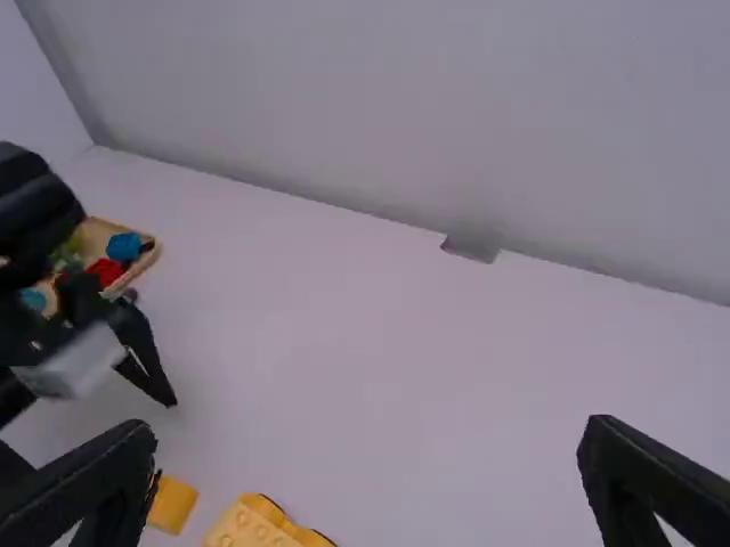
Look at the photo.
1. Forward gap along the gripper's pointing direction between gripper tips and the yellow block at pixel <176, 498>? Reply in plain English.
15.8 cm from the fingertips.
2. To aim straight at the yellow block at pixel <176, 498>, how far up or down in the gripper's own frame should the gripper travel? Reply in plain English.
Just 22.3 cm down.
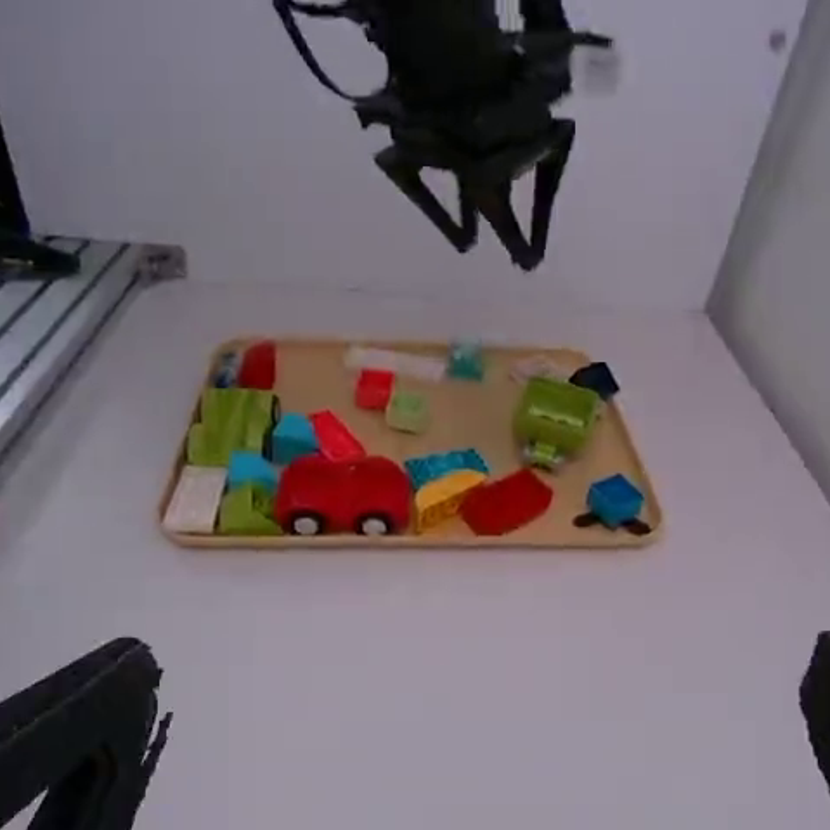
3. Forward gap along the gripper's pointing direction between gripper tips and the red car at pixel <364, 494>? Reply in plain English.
34.5 cm from the fingertips.
